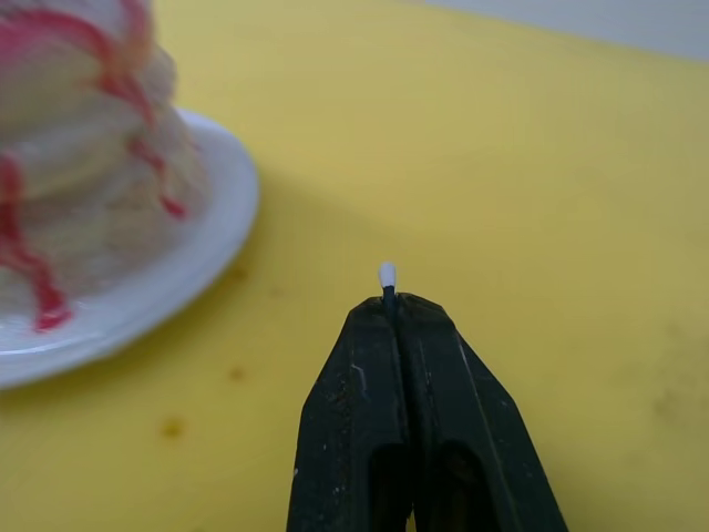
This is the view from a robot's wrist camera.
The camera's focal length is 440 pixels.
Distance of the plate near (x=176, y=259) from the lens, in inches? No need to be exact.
It's 5 in away.
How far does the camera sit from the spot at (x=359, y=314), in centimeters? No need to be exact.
Depth: 9 cm.
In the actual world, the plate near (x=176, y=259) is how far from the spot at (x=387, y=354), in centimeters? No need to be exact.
Around 7 cm.
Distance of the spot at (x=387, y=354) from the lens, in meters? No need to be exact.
It's 0.07 m away.
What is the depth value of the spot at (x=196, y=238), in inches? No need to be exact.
About 5 in.
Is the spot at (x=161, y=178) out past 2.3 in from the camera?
Yes
